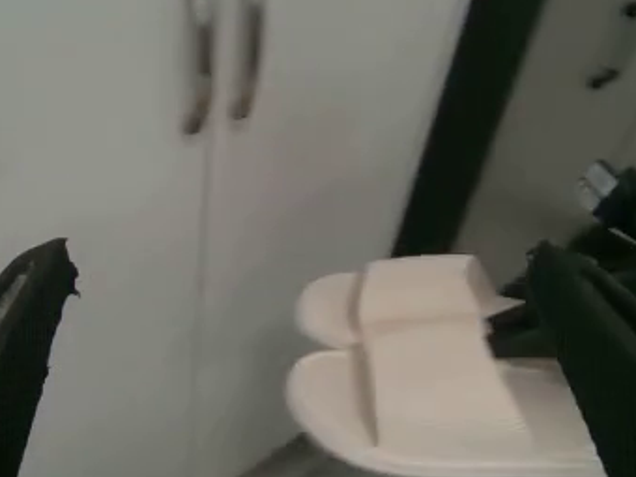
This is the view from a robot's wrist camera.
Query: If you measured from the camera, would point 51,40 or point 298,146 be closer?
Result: point 51,40
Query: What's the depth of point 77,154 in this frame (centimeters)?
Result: around 22.8 centimeters
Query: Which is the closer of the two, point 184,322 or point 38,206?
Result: point 38,206
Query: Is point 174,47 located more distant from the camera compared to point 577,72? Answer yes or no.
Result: no
